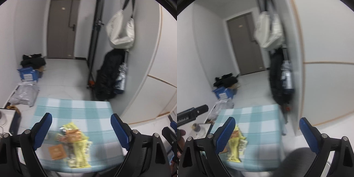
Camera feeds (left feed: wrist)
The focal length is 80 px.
[request] Taking depth into account, what's the distance between the spot at column 69, row 88 and the black bag located at column 109, row 76? No need to be exact.
[reply] Around 823 mm.
[request] Is the black bag located at column 109, row 76 nearer to the camera than the spot at column 104, row 112, or the other way round?
[reply] The spot at column 104, row 112.
[request] Estimate depth: the spot at column 105, row 75. No need to be exact.
[reply] Around 592 mm.
[request] how far the spot at column 88, row 63 from the spot at column 114, row 59
No need to be exact.
[reply] Around 1719 mm.
[request] Report the depth value at the spot at column 88, row 63. No need to be exact.
[reply] Around 2172 mm.
[request] Assess if the spot at column 114, row 59 is at a larger distance from the camera than the spot at column 80, row 150.
[reply] Yes.
[request] Has the spot at column 87, row 95 got more than 3000 mm of space between it and the camera?
[reply] No.
[request] Could you estimate how far the spot at column 69, row 88 is from the camera? No need to be exact.
[reply] Around 1272 mm.
